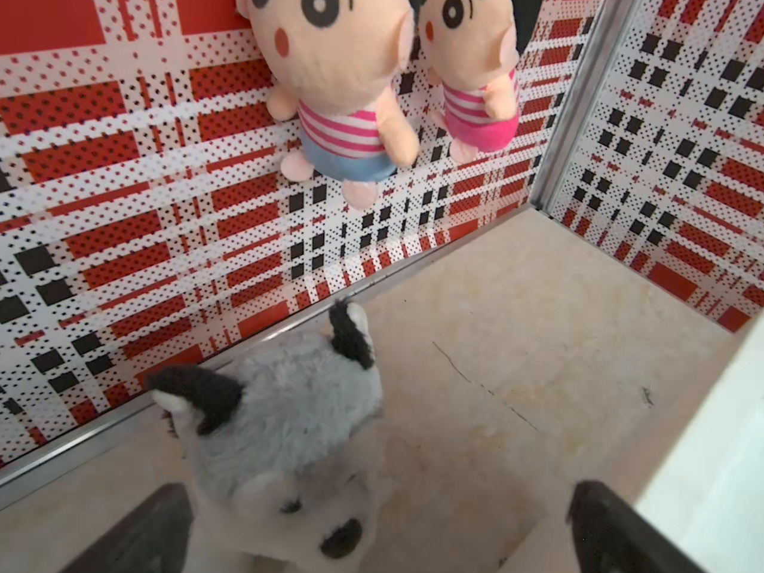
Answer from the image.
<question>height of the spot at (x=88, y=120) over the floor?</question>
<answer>25.0 cm</answer>
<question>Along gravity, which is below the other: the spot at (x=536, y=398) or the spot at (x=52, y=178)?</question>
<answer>the spot at (x=536, y=398)</answer>
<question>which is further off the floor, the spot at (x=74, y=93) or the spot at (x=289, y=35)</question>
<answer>the spot at (x=289, y=35)</answer>
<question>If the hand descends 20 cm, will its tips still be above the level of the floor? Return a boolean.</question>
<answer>true</answer>
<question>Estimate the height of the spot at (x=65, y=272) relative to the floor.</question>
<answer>14.1 cm</answer>
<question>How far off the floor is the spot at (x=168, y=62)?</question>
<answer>27.7 cm</answer>
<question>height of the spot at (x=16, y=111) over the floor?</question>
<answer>26.3 cm</answer>
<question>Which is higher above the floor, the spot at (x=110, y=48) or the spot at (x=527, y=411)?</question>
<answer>the spot at (x=110, y=48)</answer>
